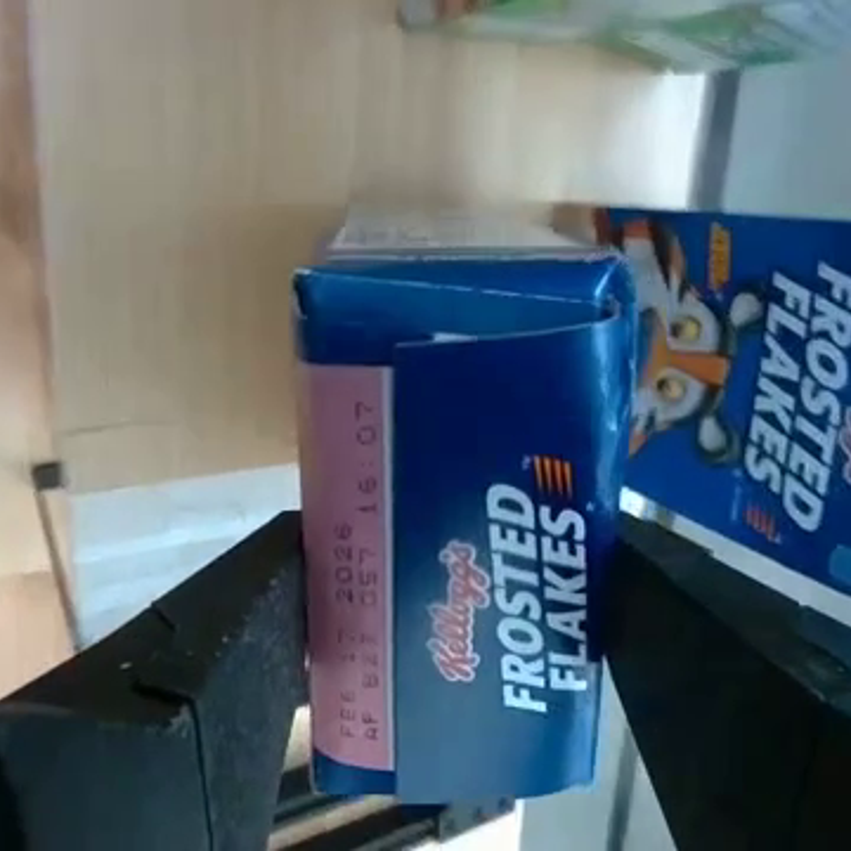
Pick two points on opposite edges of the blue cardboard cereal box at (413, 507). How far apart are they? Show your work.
Real size ≈ 3.7 cm
Opposite edges: (304, 511), (618, 501)
Size in pixels = √((618 − 304)² + (511 − 501)²) = 314 px
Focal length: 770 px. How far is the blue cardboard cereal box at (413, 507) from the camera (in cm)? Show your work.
Depth = focal length × real size / size in pixels = 770 × 3.7 / 314 = 9.1 cm
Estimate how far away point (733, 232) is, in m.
0.176
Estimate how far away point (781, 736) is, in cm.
6.3
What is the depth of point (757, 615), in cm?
7.3
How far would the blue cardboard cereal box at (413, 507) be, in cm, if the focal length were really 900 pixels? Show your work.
Depth = focal length × real size / size in pixels = 900 × 3.7 / 314 = 10.6 cm
